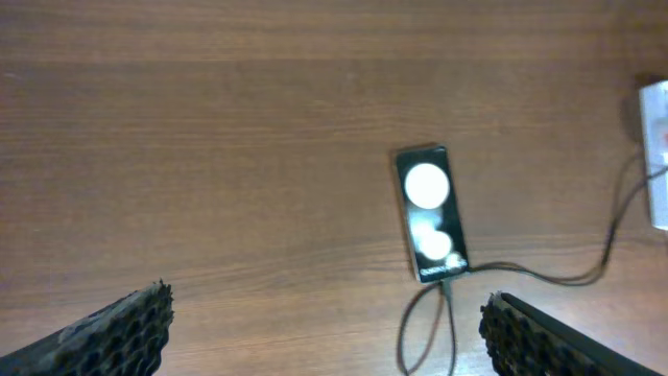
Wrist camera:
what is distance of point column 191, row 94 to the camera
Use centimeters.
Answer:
Around 39.8 cm.
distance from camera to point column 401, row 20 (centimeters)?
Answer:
Around 44.2 cm.
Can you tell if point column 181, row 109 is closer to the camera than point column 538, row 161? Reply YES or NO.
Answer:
YES.
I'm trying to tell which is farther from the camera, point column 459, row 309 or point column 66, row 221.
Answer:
Point column 459, row 309.
